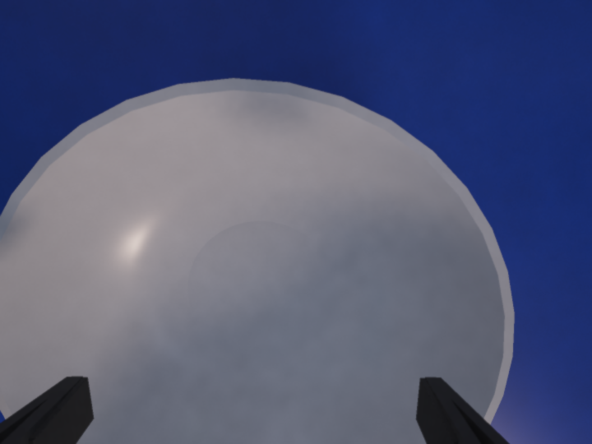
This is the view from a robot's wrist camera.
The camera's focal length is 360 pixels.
- Work out how far the spot at pixel (551, 258) is from the camera's viewpoint. Measure in mm.
- ~165mm
- Work out how far the spot at pixel (506, 411) is from the camera's viewpoint. Measure in mm.
- ~184mm
- Work out how far the spot at pixel (520, 363) is from the camera's viewpoint. Measure in mm.
- ~178mm
- Work out how far the bowl near (249, 273) is from the camera's viewpoint. Measure in mm.
- ~162mm
